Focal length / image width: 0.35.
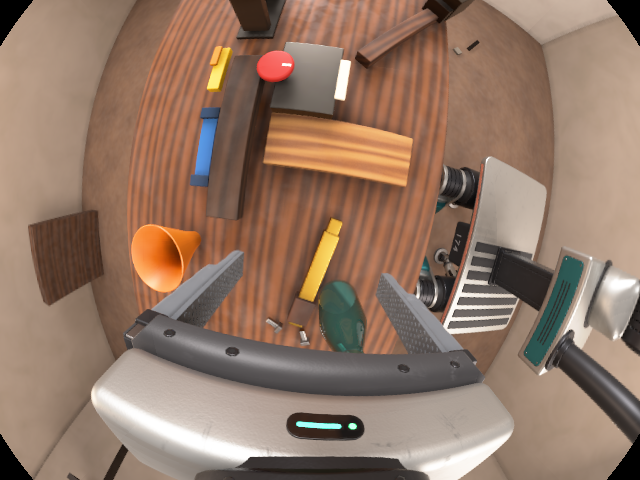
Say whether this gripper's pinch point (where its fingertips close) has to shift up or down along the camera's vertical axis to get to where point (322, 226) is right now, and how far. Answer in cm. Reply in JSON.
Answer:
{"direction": "up", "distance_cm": 5.4}

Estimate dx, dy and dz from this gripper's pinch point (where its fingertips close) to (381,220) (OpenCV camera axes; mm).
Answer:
(110, -65, 161)

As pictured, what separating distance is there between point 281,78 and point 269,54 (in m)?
0.05

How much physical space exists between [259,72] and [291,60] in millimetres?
46

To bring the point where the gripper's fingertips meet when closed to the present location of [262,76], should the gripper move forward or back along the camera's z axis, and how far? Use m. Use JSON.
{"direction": "forward", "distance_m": 0.034}

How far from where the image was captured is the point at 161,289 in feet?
0.84

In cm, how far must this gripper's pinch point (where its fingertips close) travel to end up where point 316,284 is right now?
16.5

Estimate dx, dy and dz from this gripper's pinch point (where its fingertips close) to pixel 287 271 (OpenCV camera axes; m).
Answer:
(-0.048, 0.022, 0.176)

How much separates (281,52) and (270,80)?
1.87 inches

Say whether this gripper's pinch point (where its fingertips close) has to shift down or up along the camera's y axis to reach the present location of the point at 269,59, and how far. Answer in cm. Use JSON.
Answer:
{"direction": "up", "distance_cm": 27.8}

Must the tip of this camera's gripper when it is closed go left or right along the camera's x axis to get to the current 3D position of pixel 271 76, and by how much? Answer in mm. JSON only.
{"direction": "left", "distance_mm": 57}

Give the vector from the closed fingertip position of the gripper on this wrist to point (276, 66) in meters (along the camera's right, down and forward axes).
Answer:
(-0.051, -0.265, 0.030)

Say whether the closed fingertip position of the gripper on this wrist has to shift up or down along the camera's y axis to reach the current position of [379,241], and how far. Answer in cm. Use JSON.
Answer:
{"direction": "up", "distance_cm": 3.0}

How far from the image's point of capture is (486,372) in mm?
1550

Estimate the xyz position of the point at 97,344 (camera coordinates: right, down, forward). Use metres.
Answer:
(-2.052, 0.964, 1.180)

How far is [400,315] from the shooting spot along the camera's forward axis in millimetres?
149

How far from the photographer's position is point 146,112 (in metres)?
0.30

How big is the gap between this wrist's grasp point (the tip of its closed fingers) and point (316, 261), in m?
0.15

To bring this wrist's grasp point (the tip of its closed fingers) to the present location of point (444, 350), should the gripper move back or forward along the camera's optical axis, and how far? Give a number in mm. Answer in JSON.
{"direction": "back", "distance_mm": 112}

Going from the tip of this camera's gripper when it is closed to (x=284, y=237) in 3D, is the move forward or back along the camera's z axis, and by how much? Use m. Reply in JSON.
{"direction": "forward", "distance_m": 0.162}
